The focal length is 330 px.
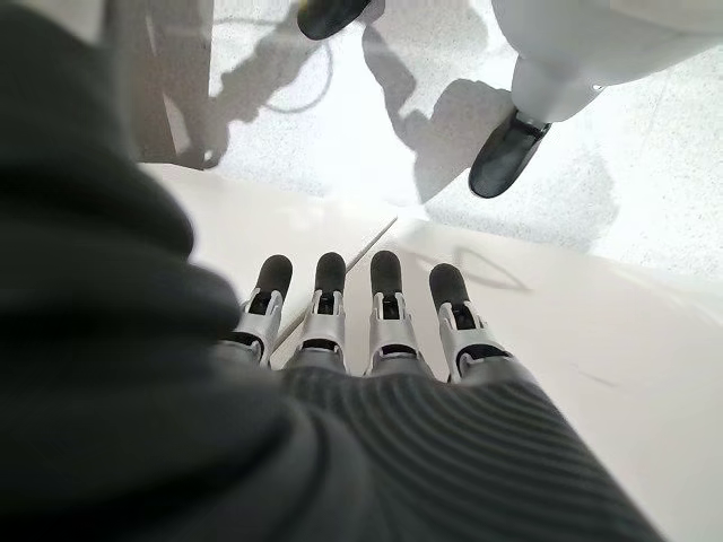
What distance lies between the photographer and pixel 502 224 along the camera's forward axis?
510 mm

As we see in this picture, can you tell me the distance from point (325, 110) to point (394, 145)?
120mm

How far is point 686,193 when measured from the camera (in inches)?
17.08

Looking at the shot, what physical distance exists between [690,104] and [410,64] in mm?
362

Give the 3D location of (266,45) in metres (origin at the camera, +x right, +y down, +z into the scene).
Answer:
(-0.101, -0.349, 0.510)

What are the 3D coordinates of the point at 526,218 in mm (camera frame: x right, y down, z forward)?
(294, -82, 499)

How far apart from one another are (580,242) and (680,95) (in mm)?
214

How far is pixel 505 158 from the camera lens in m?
0.45

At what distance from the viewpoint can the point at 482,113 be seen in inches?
18.10

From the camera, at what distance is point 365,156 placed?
1.708 feet

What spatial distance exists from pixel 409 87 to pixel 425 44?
0.06m

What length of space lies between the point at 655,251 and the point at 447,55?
1.326 feet

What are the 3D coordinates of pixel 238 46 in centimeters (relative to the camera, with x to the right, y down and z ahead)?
(-14.5, -35.4, 51.9)

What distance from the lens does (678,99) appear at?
40.8 cm

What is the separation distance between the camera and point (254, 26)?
0.51m

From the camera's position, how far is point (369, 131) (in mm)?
507

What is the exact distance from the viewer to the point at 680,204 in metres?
0.44

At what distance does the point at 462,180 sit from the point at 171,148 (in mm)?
507
